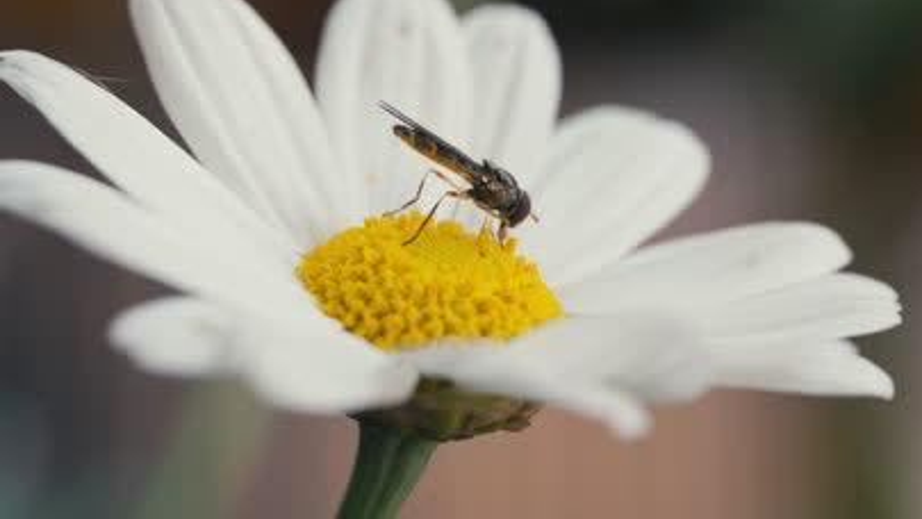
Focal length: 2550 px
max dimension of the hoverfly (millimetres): 10
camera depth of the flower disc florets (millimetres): 120
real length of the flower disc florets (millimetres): 12
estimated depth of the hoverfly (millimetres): 129
